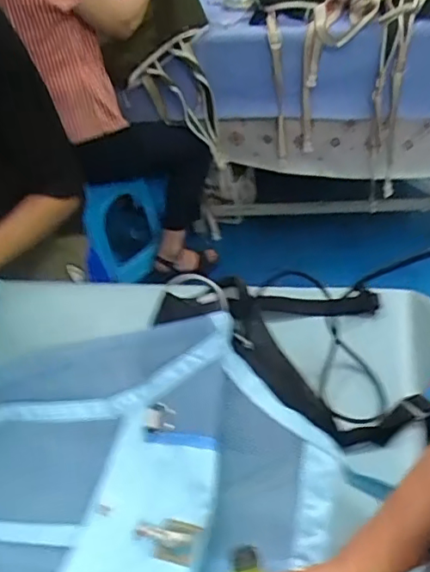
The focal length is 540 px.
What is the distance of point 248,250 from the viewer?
1.947 metres

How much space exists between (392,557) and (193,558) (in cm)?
18.3

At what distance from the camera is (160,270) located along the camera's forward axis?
1771mm

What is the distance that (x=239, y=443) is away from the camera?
0.546 m

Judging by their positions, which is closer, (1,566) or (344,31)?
(1,566)

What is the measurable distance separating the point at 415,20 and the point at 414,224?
67.4 cm

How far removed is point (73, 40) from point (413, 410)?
3.318 ft

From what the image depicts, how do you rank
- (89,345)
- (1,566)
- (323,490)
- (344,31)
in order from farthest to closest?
(344,31)
(89,345)
(1,566)
(323,490)

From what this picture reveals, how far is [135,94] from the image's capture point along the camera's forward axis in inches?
65.26

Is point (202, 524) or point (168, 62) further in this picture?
point (168, 62)

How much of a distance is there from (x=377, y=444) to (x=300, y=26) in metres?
1.331

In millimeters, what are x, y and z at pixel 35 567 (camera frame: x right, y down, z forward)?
(-170, 266, 489)

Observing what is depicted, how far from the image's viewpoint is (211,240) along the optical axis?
1.906m

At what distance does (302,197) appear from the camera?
1.843m

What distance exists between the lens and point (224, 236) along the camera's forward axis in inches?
76.12

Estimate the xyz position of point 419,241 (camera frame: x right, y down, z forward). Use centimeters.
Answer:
(72.3, -15.4, 190.2)

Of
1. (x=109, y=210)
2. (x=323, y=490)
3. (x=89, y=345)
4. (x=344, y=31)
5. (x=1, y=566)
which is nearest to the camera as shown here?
(x=323, y=490)

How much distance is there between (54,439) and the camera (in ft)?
1.881

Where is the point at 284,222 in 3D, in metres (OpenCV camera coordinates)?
(0.248, -0.224, 1.942)

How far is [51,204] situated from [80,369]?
40.2cm

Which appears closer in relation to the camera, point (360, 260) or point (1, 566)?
point (1, 566)

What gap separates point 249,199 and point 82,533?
62.97 inches

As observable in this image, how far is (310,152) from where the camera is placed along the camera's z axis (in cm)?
170.1
